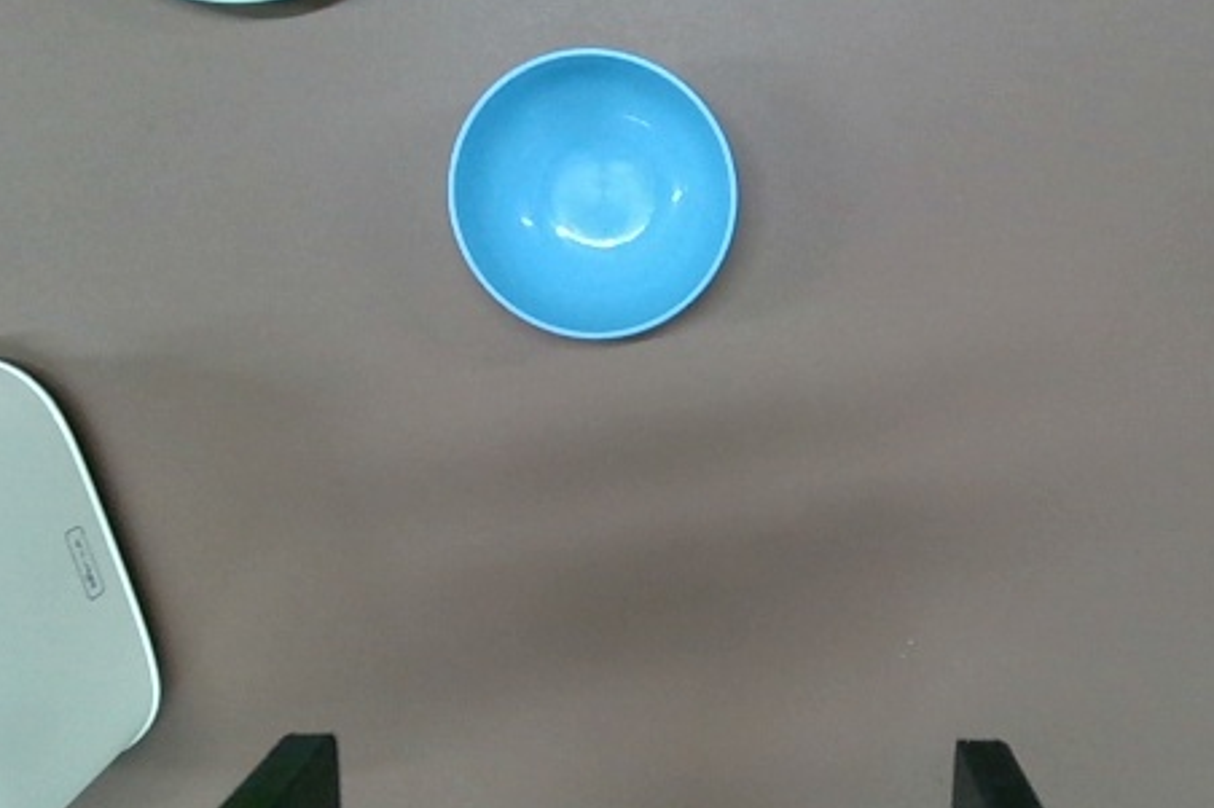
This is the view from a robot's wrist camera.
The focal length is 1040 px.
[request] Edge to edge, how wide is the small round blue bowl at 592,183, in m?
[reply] 0.136 meters
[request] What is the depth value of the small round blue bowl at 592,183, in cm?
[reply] 52.4 centimeters
